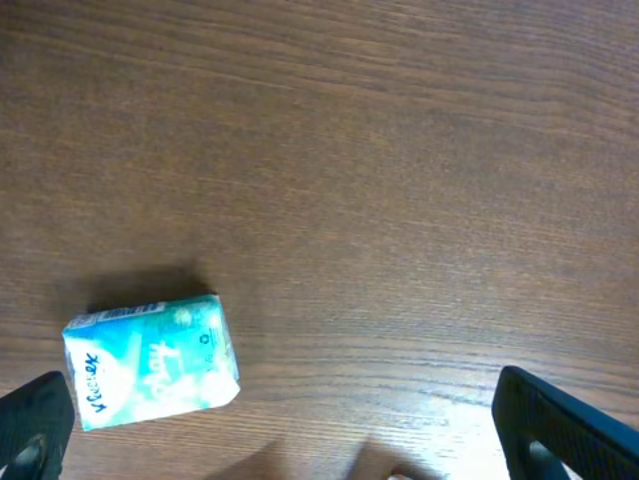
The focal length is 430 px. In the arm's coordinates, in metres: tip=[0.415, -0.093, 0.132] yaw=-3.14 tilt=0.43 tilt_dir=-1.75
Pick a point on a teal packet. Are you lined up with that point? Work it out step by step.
Teal packet: pixel (149, 354)
Spot straight below the gripper: (263, 294)
Offset right in the image ≈ -0.054 m
Offset up in the image ≈ -0.023 m
Image right, in the arm's axes = (cos(yaw), sin(yaw)) = (cos(-3.14), sin(-3.14)) = (-1.000, -0.002)
Image up, in the arm's axes = (-sin(yaw), cos(yaw)) = (0.002, -1.000)
Move = offset right · image right + offset up · image up = -0.054 · (-1.000, -0.002) + (-0.023) · (0.002, -1.000) = (0.054, 0.023) m
New position = tip + move = (0.415, -0.093) + (0.054, 0.023) = (0.469, -0.070) m
Length of the move = √(0.054² + 0.023²) = 0.059 m
Lined up (within 0.02 m)? 0.059 ≥ 0.02, so no
